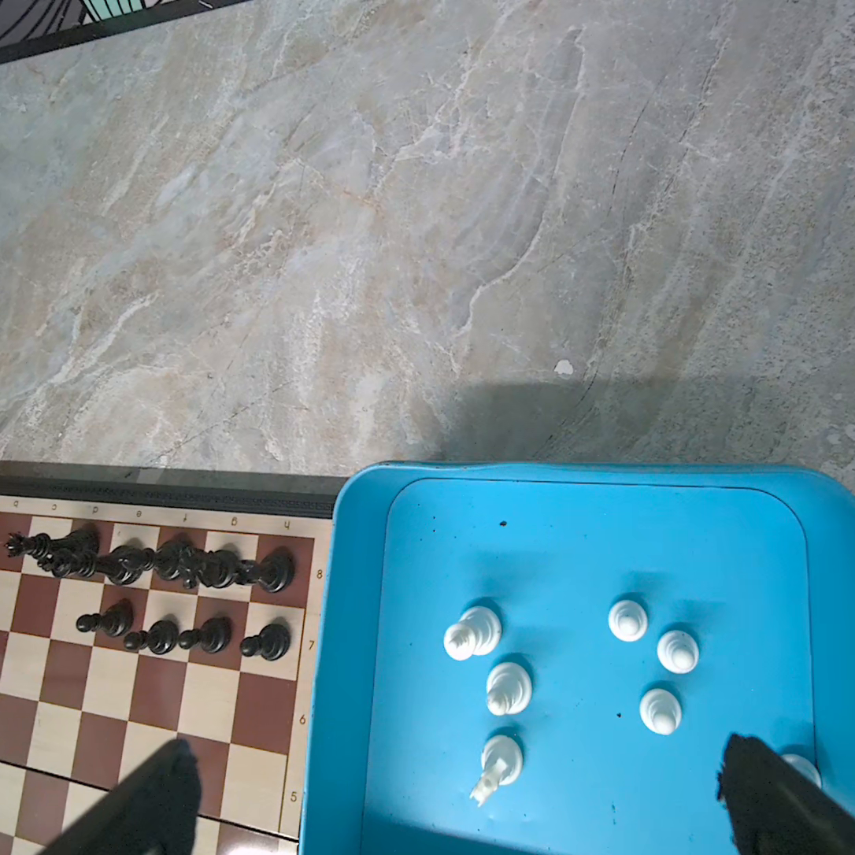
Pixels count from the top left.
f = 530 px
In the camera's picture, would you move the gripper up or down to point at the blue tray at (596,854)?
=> down
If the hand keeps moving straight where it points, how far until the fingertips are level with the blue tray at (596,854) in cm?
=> 6.4 centimetres
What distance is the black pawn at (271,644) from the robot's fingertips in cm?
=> 17.8 centimetres
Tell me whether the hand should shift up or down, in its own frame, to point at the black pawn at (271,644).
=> down
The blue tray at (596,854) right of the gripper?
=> yes
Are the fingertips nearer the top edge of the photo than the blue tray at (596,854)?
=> yes
